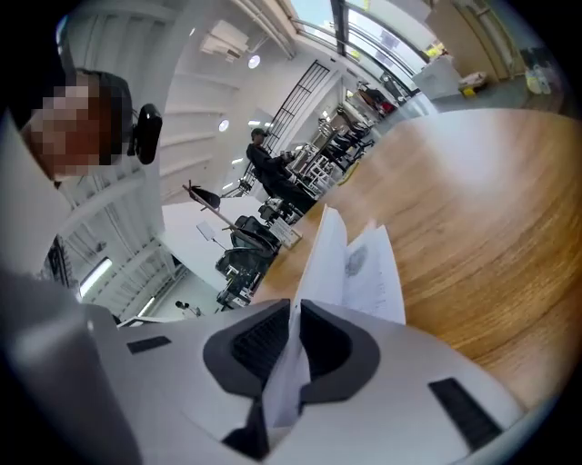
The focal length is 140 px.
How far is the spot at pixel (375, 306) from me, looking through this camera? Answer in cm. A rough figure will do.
roughly 14 cm
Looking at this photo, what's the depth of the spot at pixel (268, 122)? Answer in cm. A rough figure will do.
roughly 494 cm
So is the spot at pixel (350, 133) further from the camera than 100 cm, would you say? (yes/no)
yes
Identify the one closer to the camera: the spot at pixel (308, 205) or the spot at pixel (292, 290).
the spot at pixel (292, 290)
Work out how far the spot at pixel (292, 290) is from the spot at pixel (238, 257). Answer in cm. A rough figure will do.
roughly 75 cm
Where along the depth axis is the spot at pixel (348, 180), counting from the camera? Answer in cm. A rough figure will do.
roughly 60 cm
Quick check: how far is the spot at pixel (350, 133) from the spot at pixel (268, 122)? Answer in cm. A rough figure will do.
roughly 437 cm
